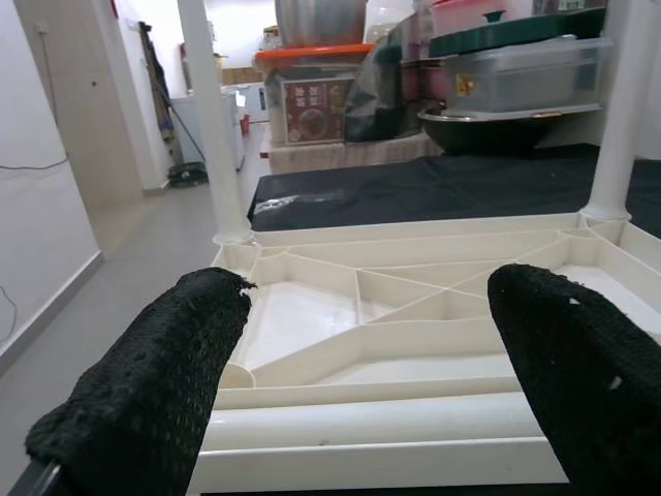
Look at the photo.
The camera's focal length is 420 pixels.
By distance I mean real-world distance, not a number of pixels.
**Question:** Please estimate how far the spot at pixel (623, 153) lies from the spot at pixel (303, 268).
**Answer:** approximately 38.9 cm

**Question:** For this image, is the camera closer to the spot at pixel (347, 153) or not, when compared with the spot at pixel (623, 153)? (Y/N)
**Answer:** N

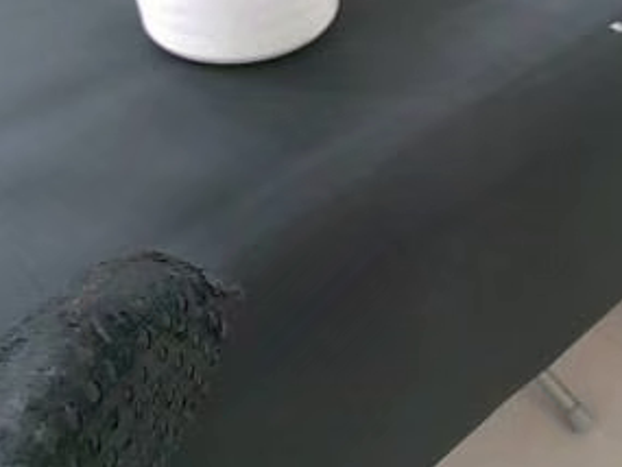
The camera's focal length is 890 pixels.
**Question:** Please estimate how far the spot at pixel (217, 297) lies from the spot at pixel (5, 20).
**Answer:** approximately 18.9 cm

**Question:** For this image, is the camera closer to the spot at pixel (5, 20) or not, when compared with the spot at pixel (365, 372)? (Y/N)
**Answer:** N

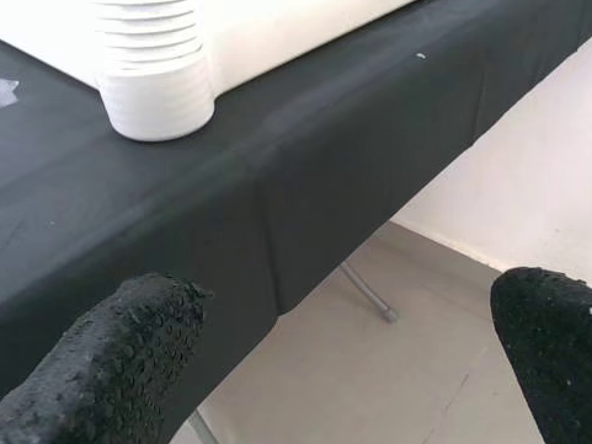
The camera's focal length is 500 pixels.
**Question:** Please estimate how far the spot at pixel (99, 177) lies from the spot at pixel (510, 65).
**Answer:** approximately 37.8 cm

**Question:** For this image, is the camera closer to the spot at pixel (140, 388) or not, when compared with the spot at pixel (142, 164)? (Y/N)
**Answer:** Y

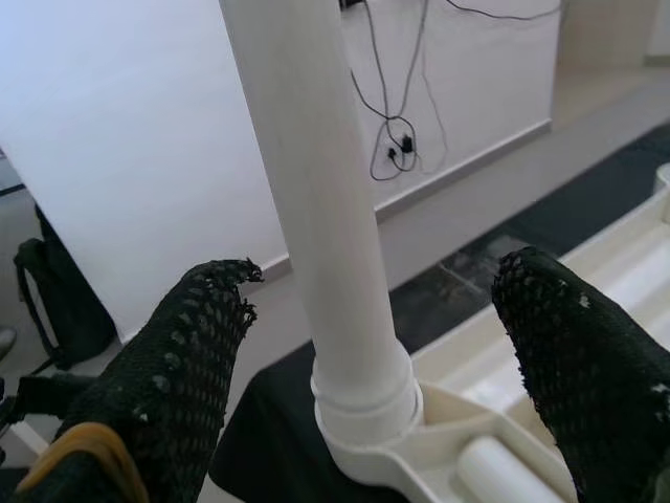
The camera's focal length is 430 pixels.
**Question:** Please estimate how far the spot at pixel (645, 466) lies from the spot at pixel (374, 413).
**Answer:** approximately 15.9 cm

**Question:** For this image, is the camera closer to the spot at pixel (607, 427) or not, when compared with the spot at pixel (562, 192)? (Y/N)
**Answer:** Y

